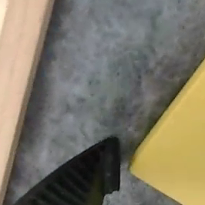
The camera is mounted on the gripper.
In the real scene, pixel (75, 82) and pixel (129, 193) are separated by five centimetres, point to point.
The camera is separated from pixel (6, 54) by ten centimetres.
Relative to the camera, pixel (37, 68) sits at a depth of eleven centimetres.
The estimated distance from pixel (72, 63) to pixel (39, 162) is four centimetres.
